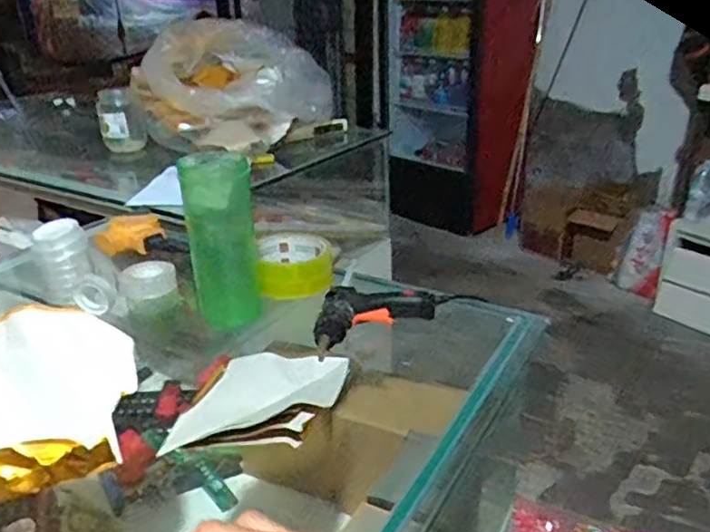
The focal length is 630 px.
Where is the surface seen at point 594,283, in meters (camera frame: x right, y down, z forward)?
(0.926, 0.067, 2.427)

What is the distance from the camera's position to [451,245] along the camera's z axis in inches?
115.66

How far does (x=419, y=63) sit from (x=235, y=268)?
1.930 metres

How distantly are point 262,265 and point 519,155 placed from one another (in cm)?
232.1

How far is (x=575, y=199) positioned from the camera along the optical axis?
88.32 inches

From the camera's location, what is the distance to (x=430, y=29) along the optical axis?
216.0cm

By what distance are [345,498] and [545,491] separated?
41.01 inches

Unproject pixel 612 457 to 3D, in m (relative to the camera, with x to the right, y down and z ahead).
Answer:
(0.680, 0.505, 1.656)

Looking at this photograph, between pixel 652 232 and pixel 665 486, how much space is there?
0.920 m

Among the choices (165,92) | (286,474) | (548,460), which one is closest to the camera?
(286,474)

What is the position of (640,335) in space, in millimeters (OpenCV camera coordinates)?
(930, 227, 2040)

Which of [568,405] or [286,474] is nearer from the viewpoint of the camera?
[286,474]

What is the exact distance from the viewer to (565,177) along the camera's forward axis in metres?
2.612

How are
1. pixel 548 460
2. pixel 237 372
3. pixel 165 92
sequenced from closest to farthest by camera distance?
pixel 237 372, pixel 165 92, pixel 548 460

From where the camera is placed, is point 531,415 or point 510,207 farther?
point 510,207

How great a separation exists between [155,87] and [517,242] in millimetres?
1935

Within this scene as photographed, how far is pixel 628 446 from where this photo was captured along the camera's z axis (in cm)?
168.5

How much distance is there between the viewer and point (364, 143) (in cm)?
130.2

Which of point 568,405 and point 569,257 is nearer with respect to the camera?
point 568,405

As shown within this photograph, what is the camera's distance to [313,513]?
701 millimetres

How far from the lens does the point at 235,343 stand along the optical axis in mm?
1011

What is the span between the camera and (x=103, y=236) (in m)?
0.718

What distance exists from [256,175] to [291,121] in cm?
11.7
